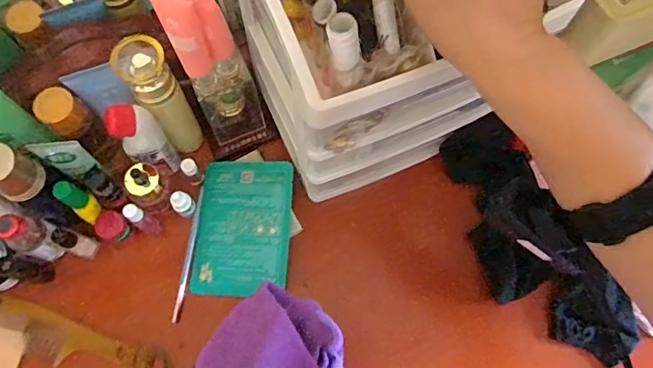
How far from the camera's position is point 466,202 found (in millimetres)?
568

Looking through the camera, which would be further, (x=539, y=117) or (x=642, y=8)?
(x=642, y=8)

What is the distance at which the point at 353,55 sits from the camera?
12.85 inches

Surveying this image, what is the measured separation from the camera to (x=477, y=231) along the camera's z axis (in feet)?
1.860

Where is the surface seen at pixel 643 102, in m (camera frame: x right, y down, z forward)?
(0.299, -0.077, 0.471)

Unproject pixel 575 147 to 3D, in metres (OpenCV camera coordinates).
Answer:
(0.144, -0.021, 0.290)

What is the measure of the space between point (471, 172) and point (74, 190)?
1.363 ft

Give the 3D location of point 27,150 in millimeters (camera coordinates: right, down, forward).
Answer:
(-262, -30, 438)

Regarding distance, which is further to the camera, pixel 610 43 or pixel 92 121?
pixel 92 121

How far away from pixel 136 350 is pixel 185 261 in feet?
0.329

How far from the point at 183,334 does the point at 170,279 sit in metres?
0.060

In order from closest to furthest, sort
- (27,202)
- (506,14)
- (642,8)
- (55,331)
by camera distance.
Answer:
1. (506,14)
2. (642,8)
3. (27,202)
4. (55,331)

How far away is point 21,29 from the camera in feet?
1.517

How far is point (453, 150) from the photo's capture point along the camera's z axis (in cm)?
56.5

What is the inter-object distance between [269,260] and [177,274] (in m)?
0.105

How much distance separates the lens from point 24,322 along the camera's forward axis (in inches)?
20.25

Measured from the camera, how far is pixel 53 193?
0.470 meters

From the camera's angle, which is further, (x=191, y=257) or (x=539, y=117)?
(x=191, y=257)

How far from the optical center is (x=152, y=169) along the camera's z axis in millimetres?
520

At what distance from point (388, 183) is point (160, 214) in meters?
0.260

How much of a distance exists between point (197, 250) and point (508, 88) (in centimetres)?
37.1

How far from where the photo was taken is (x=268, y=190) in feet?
1.771

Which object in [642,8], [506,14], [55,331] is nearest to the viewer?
[506,14]
